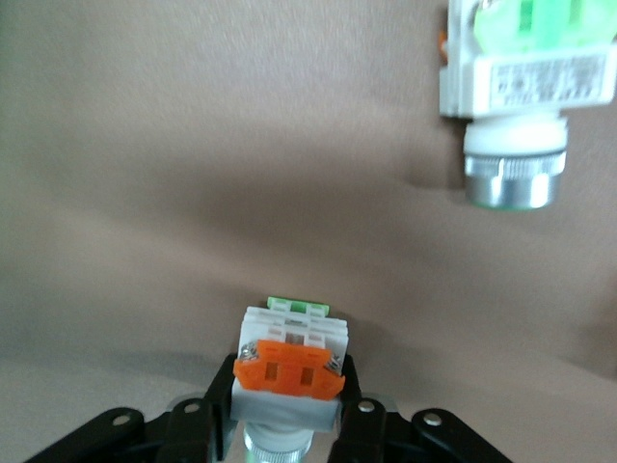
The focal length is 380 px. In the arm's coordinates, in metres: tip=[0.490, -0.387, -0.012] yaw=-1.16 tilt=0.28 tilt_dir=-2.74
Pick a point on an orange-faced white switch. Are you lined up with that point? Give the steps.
Orange-faced white switch: at (287, 370)
Where the gripper would land: (288, 377)
Error right in the picture ≈ 0.004 m
Error up in the picture ≈ 0.034 m
Picture right, in the arm's axes = (cos(yaw), sin(yaw)) = (cos(-1.16), sin(-1.16)) = (0.399, -0.917)
Picture up, in the arm's axes = (-sin(yaw), cos(yaw)) = (0.917, 0.399)
Move = error right × picture right + error up × picture up = 0.004 × (0.399, -0.917) + 0.034 × (0.917, 0.399) = (0.033, 0.010) m
Goal = tip + move = (0.490, -0.387) + (0.033, 0.010) = (0.523, -0.377) m
Distance to move = √(0.033² + 0.010²) = 0.034 m
Lined up (within 0.02 m)? 0.034 ≥ 0.02, so no
